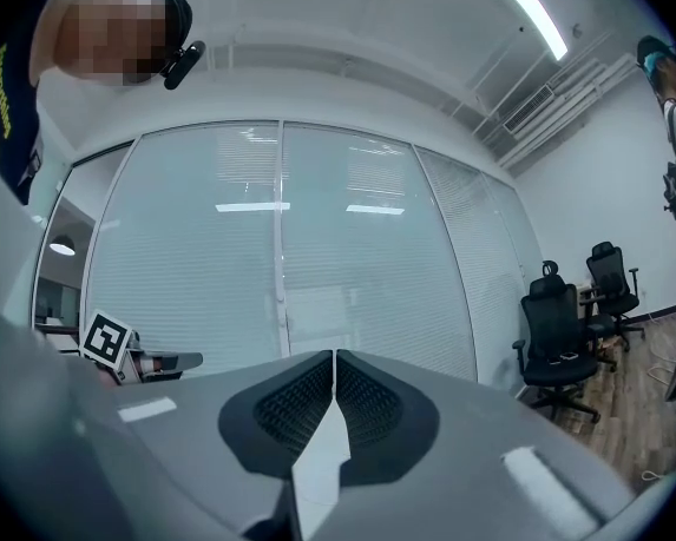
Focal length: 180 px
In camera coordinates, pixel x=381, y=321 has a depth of 32 in.
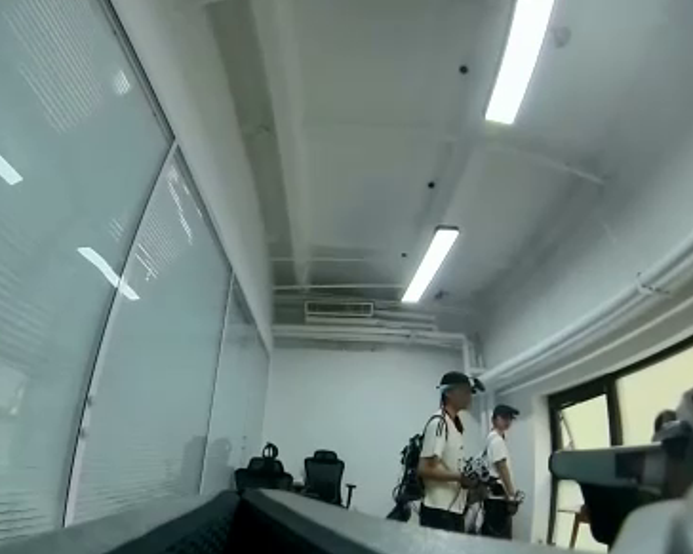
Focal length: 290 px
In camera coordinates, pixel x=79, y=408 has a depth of 19 in.
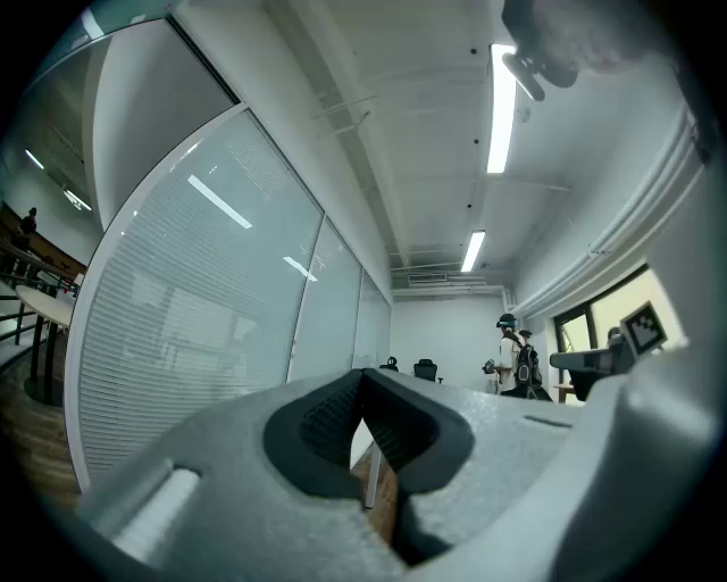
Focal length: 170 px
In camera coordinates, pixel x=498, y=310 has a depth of 142 in.
